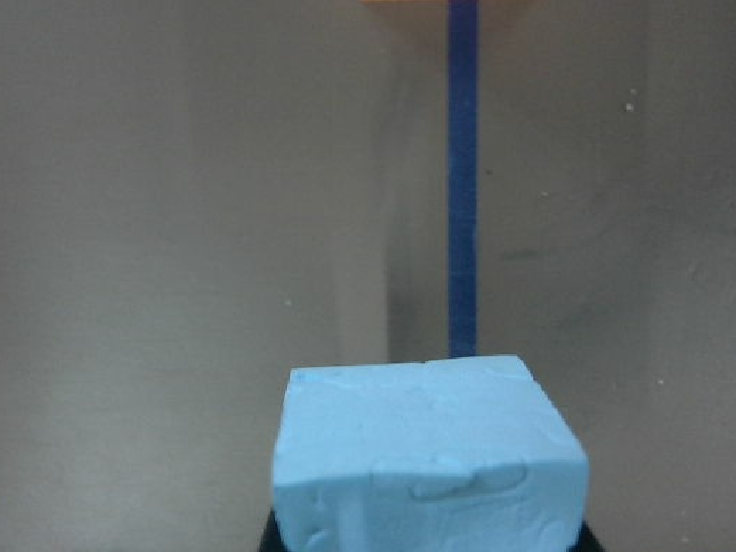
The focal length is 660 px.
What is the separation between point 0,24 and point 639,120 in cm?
21.0

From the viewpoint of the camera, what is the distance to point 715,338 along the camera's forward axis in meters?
0.230

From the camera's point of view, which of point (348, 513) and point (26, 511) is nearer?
point (348, 513)

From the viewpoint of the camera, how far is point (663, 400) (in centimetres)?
23.3

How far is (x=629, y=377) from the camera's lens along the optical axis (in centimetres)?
23.2

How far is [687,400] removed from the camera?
0.233 meters

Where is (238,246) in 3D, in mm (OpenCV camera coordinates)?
(-44, -10, 224)

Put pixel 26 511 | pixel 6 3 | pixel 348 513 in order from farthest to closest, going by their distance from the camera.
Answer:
pixel 26 511, pixel 6 3, pixel 348 513

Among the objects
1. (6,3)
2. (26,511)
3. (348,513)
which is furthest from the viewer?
(26,511)

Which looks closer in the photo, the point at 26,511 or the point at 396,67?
the point at 396,67

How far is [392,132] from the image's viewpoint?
0.219 meters

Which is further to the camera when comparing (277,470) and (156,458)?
(156,458)

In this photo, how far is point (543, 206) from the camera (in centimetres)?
22.3

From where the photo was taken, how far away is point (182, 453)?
23.4 centimetres

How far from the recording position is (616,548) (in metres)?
0.241

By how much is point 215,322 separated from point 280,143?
65mm

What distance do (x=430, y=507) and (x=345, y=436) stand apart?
2.3 centimetres

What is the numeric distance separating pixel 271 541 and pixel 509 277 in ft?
0.433

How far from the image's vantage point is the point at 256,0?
8.37 inches

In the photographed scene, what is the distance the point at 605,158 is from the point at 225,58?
13.0 cm

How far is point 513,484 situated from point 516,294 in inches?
4.54

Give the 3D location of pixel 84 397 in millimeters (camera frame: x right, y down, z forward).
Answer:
(-100, 43, 231)

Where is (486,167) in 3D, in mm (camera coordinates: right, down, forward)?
(40, -36, 221)
